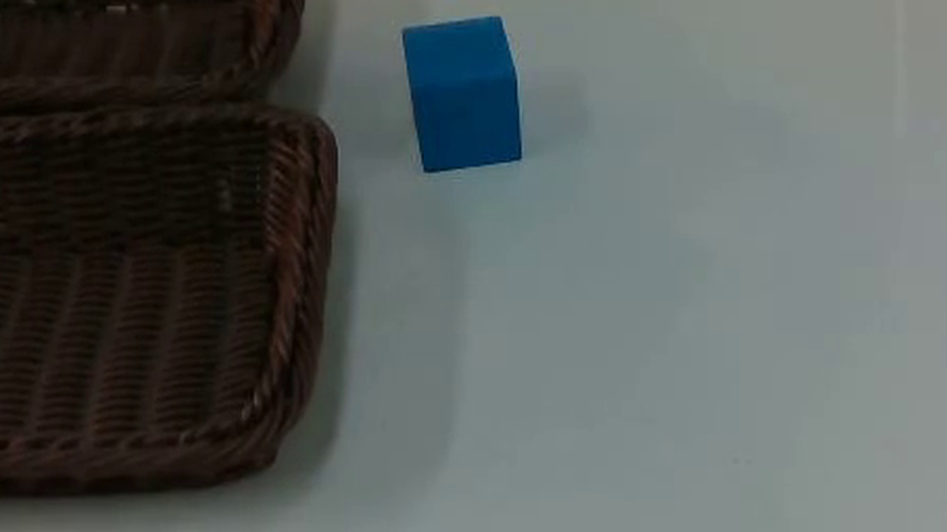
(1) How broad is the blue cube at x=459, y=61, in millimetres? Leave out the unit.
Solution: 47
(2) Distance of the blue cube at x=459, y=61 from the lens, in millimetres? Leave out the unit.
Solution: 589
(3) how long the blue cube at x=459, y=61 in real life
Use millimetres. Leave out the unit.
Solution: 66
